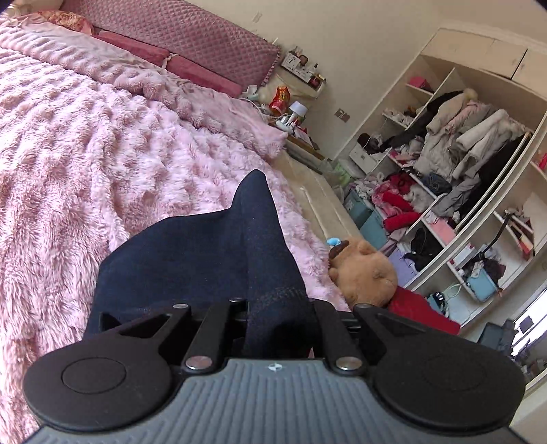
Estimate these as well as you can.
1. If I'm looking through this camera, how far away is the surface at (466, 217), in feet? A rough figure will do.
Approximately 5 ft
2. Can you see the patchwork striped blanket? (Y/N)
N
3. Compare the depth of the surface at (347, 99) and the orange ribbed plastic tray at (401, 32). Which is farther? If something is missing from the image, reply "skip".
skip
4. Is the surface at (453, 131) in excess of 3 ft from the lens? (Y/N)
Y
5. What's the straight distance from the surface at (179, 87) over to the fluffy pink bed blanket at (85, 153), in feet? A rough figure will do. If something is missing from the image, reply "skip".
Approximately 2 ft
